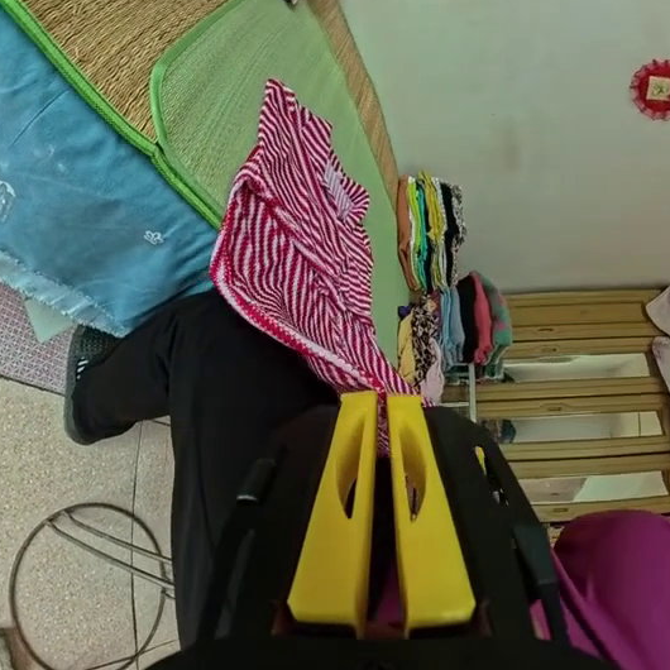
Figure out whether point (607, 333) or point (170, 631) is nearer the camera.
Point (170, 631).
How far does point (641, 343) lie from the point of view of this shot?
2.09 metres.
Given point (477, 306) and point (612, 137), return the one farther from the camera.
Point (477, 306).
